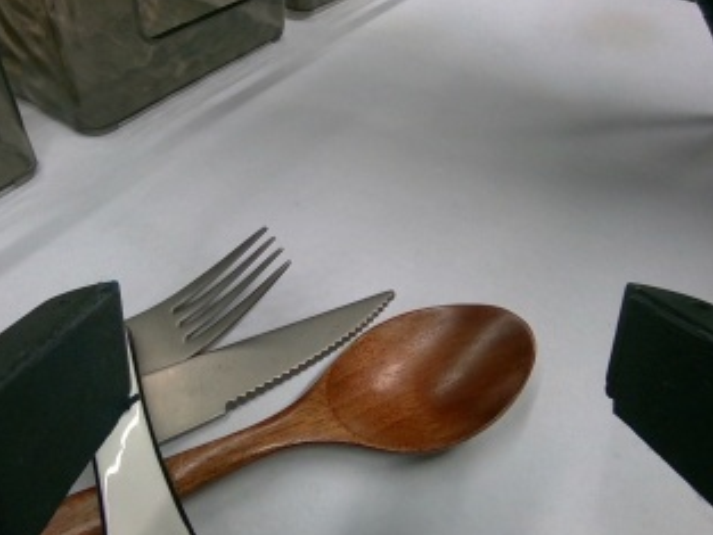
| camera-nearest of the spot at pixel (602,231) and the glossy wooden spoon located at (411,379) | The glossy wooden spoon located at (411,379). |
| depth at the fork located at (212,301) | 0.16 m. |
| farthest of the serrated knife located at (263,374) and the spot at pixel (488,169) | The spot at pixel (488,169). |
